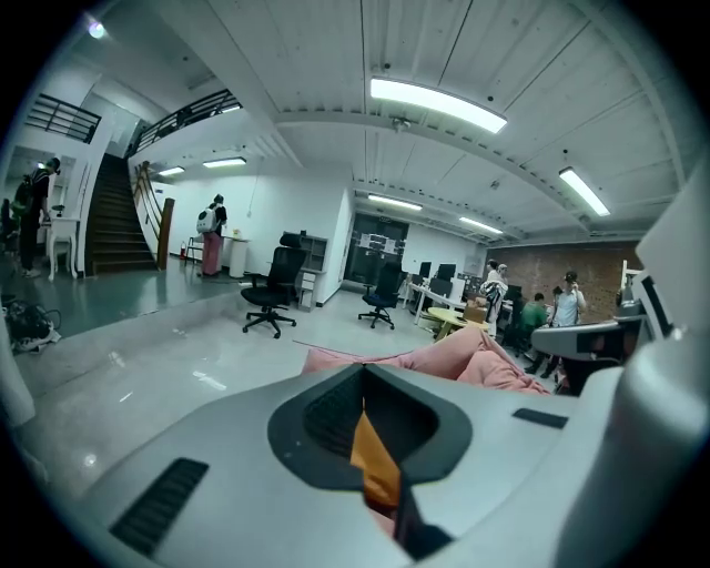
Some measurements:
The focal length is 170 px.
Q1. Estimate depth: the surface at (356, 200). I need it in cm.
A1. Around 435.4 centimetres.

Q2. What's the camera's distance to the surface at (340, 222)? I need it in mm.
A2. Around 3129 millimetres.

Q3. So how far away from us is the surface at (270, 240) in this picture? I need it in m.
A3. Around 2.956 metres.

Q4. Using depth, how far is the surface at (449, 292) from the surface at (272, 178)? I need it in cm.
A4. Around 382.6 centimetres.

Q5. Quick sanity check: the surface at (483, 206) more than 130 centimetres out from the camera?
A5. Yes.

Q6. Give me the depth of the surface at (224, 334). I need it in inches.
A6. Around 56.9 inches.

